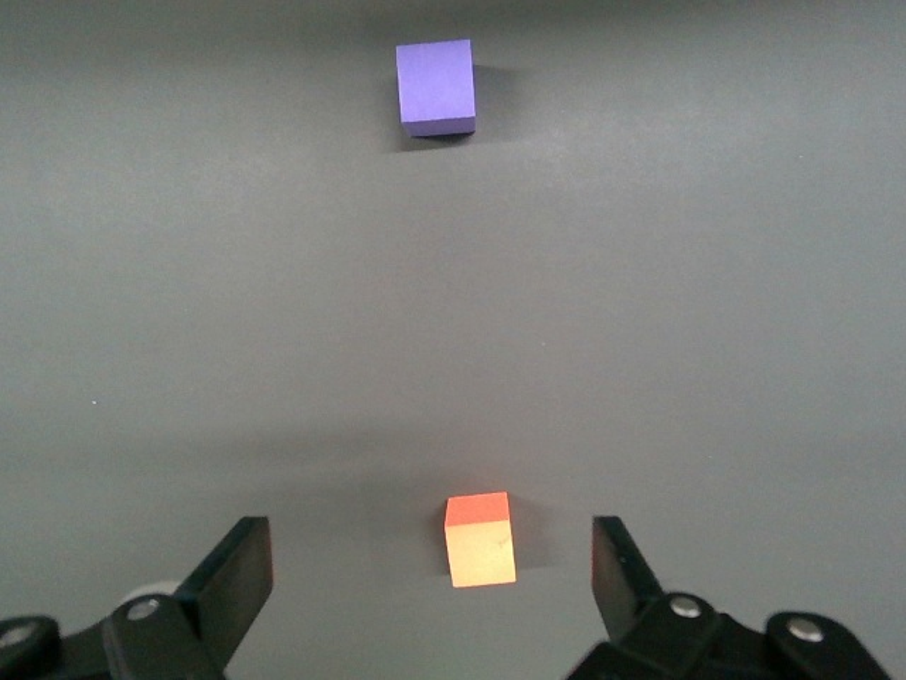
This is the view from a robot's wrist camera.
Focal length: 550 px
1. Kindly provide the distance between the orange block @ [479, 540] and the purple block @ [435, 88].
Measured in 3D, the distance from the orange block @ [479, 540] to the purple block @ [435, 88] is 39.9 cm.
2. the orange block @ [479, 540] broader than 8 cm
Reply YES or NO.
NO.
3. From where this photo was taken, how far away is the purple block @ [435, 88]?
Judging by eye, the purple block @ [435, 88] is 44.4 cm from the camera.
